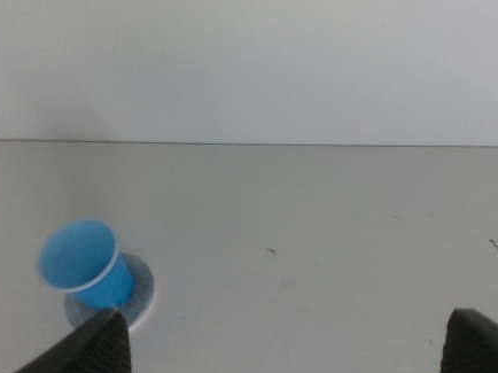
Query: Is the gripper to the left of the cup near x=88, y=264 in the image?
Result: no
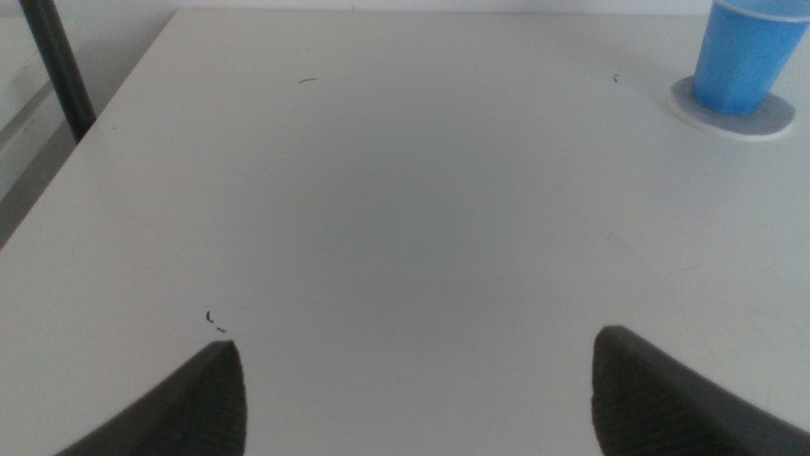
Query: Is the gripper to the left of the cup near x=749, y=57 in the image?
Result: yes
